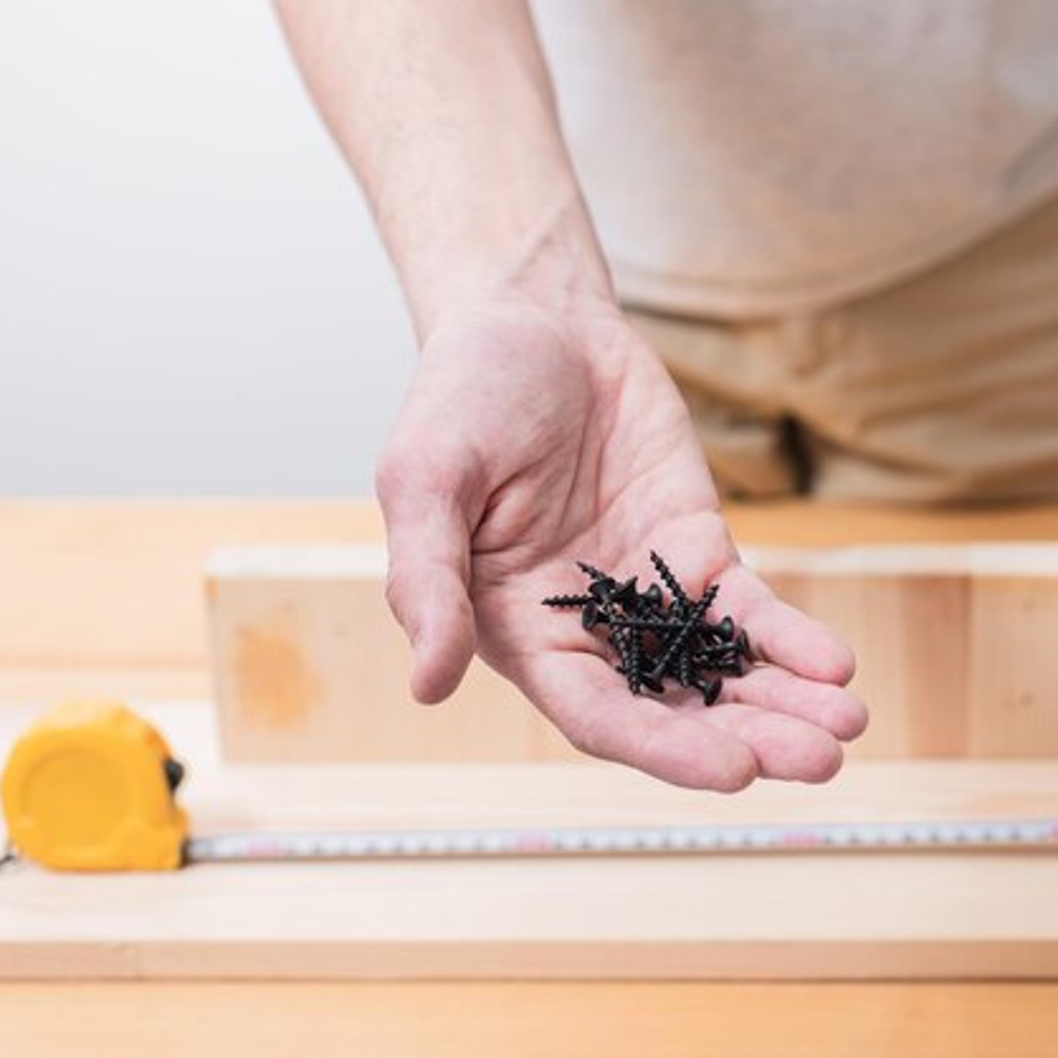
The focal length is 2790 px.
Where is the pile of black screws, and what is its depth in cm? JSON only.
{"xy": [661, 631], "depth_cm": 96.0}
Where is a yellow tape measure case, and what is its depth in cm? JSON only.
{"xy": [94, 793], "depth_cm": 101.0}
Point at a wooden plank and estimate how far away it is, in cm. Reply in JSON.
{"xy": [884, 603], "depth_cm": 111.0}
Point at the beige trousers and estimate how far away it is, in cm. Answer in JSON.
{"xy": [945, 370], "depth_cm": 143.2}
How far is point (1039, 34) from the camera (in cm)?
134.9
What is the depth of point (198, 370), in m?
1.814
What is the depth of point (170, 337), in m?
1.802
